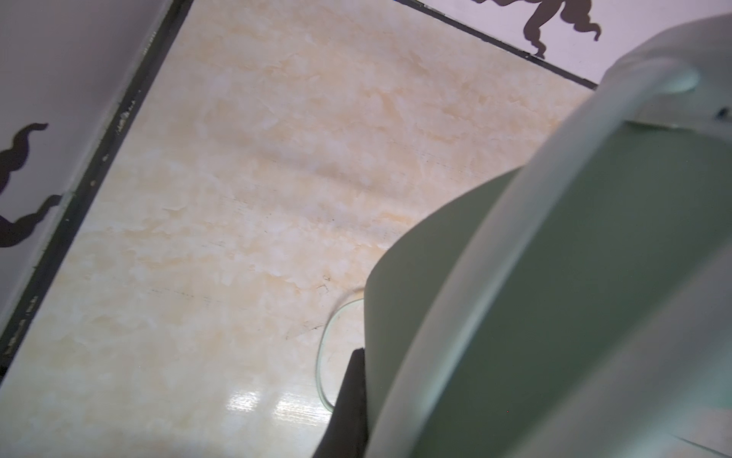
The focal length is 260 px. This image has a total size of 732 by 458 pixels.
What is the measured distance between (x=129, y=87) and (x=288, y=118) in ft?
0.741

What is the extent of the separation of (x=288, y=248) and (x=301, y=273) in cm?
3.5

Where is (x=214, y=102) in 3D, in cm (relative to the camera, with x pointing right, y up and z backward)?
(-21.5, 14.9, -35.3)

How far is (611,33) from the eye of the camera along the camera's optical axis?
464mm

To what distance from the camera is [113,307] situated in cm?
28.8

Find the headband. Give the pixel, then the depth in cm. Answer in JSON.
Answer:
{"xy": [318, 360], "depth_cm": 32.0}

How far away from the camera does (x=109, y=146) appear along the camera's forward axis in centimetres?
33.3

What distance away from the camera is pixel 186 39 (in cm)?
36.1

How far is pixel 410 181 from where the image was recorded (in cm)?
39.3

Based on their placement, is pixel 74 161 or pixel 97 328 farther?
pixel 74 161

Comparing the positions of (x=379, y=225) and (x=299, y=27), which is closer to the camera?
(x=379, y=225)

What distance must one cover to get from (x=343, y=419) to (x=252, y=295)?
0.970 feet

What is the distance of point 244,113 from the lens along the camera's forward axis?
0.359 metres

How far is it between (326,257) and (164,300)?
193mm

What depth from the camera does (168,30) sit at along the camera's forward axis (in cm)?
37.0

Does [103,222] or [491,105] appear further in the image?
[491,105]

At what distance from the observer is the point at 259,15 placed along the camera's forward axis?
1.285ft

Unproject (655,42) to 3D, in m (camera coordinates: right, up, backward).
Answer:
(0.074, 0.042, -0.066)
